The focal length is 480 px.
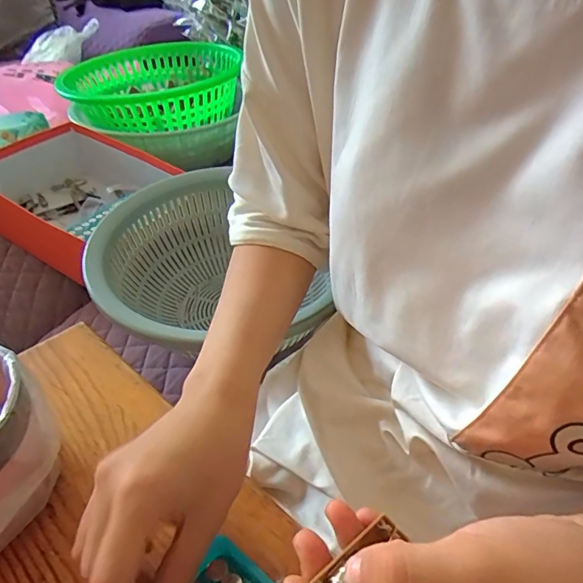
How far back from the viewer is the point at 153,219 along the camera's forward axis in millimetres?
578

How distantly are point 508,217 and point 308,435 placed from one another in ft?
0.697

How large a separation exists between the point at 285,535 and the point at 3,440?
17.1 centimetres

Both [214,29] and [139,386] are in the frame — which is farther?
[214,29]

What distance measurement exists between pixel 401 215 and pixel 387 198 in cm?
1.1

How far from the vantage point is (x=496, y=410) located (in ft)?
0.708

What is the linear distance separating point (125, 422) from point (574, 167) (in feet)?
1.069

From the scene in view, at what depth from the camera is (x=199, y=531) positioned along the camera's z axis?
0.237 meters

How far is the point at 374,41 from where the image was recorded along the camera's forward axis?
22.0cm

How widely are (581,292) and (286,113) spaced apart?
0.629 ft

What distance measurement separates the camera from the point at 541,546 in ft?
0.530

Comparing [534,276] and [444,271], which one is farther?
[444,271]

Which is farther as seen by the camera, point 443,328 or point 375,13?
point 443,328

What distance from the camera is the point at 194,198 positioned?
1.976 feet

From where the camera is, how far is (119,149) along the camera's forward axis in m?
0.773

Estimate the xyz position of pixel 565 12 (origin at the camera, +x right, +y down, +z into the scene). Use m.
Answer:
(0.093, -0.094, 0.163)

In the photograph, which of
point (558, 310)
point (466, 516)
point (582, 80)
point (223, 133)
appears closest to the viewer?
point (582, 80)

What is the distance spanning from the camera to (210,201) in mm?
612

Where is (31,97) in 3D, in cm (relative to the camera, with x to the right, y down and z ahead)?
(-52.2, -39.0, 96.6)

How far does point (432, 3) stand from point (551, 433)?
0.593 feet

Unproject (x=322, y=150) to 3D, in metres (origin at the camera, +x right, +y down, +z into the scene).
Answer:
(0.020, -0.089, 0.306)

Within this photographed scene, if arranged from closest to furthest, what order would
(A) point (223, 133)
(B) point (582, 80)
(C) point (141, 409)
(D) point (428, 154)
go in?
(B) point (582, 80) → (D) point (428, 154) → (C) point (141, 409) → (A) point (223, 133)

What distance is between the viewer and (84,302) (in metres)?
0.668
